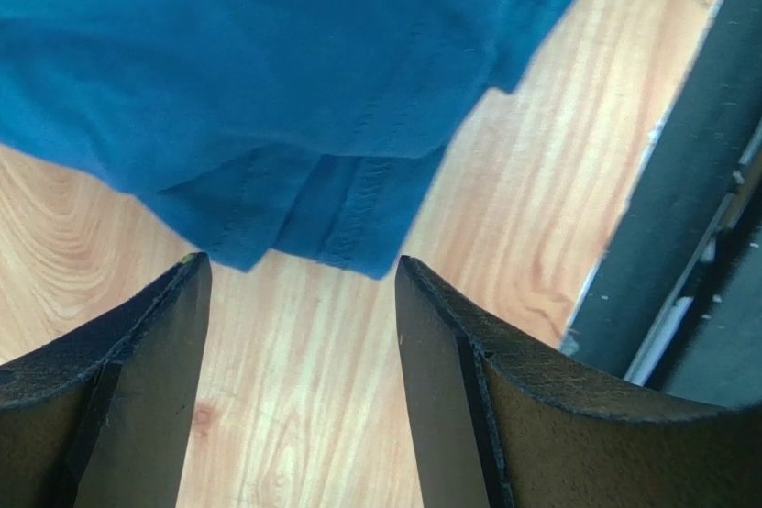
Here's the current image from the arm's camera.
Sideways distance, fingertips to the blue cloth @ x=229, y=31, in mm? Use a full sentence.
For the fingers to line up with the blue cloth, the hand should shift 19 millimeters left.
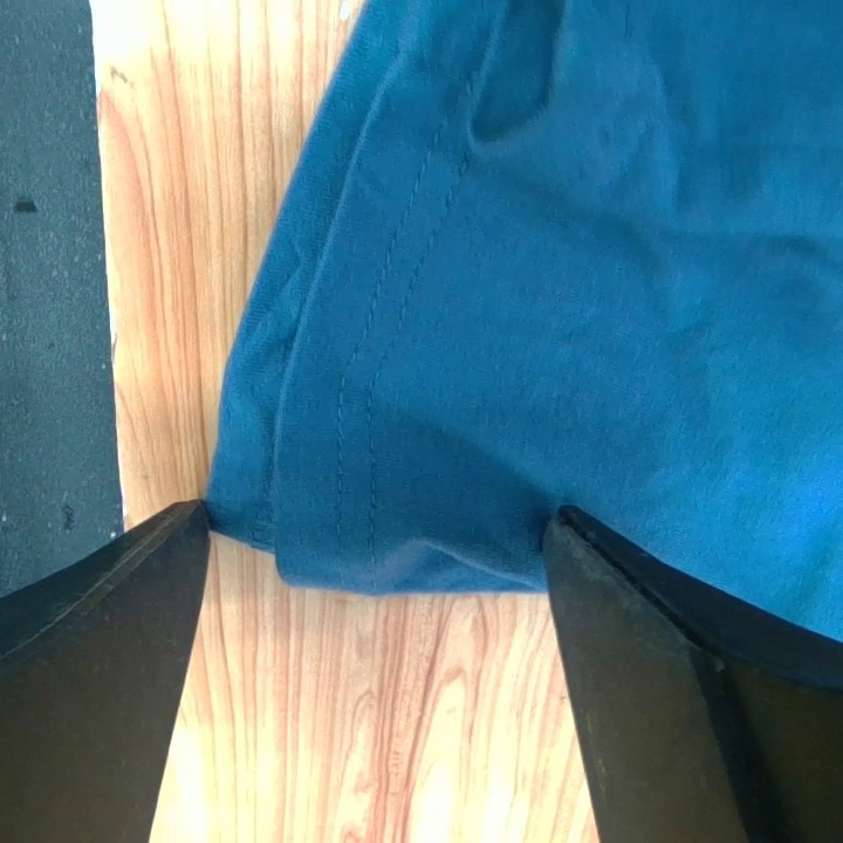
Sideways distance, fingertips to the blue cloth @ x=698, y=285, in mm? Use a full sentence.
For the fingers to line up with the blue cloth, the hand should shift 58 millimeters right.
